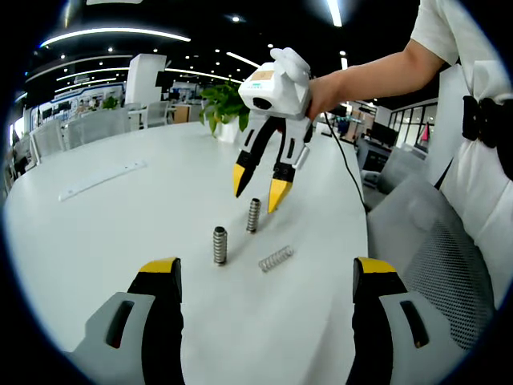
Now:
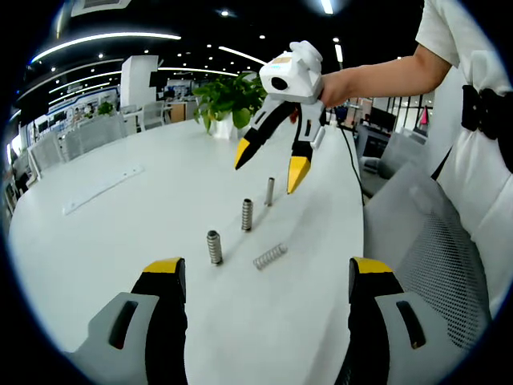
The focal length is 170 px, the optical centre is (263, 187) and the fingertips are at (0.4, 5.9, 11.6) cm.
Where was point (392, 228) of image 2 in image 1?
[394, 236]
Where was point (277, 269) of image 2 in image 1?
[282, 272]
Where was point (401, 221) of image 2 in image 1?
[403, 230]
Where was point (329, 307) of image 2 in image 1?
[328, 309]
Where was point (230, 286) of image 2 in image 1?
[233, 287]
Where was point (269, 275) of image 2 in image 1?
[273, 278]
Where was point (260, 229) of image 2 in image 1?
[265, 231]
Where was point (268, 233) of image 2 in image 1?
[274, 235]
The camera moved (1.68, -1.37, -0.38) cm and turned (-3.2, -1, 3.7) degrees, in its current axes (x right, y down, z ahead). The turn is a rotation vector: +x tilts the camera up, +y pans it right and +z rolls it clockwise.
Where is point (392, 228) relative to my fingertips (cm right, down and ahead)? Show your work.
In image 1: (394, 236)
Lens distortion: too large to triangulate
Estimated depth ≈ 24.1 cm
Right of the camera ≈ 23.7 cm
Down from the camera ≈ 7.4 cm
Offset = (right, down, depth) - fingertips = (23.7, 7.4, 24.1) - (0.4, 5.9, 11.6) = (23.3, 1.5, 12.5) cm
Between the fingers? no
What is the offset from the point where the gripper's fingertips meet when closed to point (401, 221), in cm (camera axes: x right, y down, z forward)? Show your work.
In image 1: (403, 230)
Lens distortion: too large to triangulate
Estimated depth ≈ 22.8 cm
Right of the camera ≈ 24.8 cm
Down from the camera ≈ 6.1 cm
Offset = (right, down, depth) - fingertips = (24.8, 6.1, 22.8) - (0.4, 5.9, 11.6) = (24.4, 0.2, 11.2) cm
Between the fingers? no
